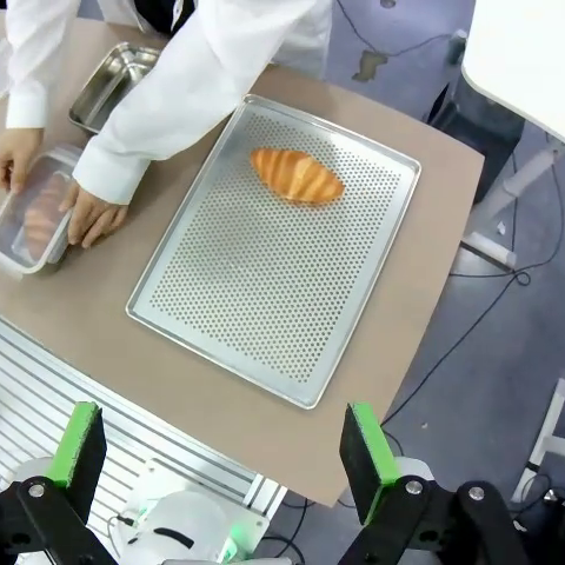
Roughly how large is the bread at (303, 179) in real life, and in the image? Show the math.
True span ≈ 14.4 cm
Opposite edges: (251, 153), (338, 197)
Apparent span = √((338 − 251)² + (197 − 153)²) = 97 px
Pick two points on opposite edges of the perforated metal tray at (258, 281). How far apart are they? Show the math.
True span ≈ 30.9 cm
Opposite edges: (186, 197), (371, 290)
Apparent span = √((371 − 186)² + (290 − 197)²) = 207 px
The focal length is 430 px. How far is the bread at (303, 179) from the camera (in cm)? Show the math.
Distance from the camera = focal length × true span ÷ apparent span = 430 × 14.4 ÷ 97 = 63.8 cm
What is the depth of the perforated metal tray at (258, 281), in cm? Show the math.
Distance from the camera = focal length × true span ÷ apparent span = 430 × 30.9 ÷ 207 = 64.2 cm
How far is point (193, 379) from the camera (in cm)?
59.9
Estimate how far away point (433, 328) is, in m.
1.416
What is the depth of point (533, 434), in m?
1.274
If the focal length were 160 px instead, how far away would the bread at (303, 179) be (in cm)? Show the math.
Distance from the camera = focal length × true span ÷ apparent span = 160 × 14.4 ÷ 97 = 23.8 cm
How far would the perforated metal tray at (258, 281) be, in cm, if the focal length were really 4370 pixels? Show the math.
Distance from the camera = focal length × true span ÷ apparent span = 4370 × 30.9 ÷ 207 = 652.3 cm
